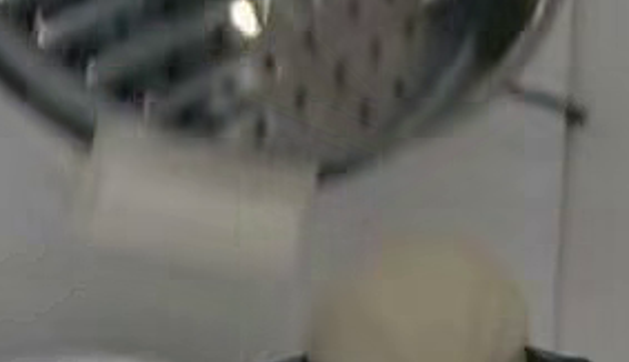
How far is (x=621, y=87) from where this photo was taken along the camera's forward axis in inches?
21.35

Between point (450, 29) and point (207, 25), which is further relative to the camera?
point (450, 29)

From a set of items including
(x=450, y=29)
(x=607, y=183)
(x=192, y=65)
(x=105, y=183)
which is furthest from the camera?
(x=607, y=183)

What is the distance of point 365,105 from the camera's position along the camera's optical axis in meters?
0.368

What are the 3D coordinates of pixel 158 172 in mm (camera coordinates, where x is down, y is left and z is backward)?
(-3, 56, -276)

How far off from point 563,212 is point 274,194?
35.3 centimetres

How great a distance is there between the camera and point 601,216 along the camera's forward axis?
1.754ft

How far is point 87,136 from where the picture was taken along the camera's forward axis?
29.9 centimetres

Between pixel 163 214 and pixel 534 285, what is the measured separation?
14.20 inches

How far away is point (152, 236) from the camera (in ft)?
0.917

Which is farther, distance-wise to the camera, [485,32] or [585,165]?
[585,165]

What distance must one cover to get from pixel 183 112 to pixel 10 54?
74mm

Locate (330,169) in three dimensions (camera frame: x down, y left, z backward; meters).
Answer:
(-0.004, -0.007, -0.308)

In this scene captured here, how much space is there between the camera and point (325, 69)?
363 millimetres

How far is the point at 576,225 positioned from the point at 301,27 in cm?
30.8

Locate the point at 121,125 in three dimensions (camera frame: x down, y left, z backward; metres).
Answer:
(-0.020, 0.069, -0.276)

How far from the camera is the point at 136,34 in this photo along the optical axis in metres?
0.334

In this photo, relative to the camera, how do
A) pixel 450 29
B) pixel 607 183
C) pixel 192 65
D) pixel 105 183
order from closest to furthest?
pixel 105 183 < pixel 192 65 < pixel 450 29 < pixel 607 183

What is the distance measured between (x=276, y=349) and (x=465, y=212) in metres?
0.174

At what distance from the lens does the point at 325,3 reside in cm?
37.0

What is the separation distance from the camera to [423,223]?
1.737 ft

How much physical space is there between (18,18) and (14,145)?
15.3 centimetres

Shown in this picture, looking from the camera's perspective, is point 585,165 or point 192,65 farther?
point 585,165
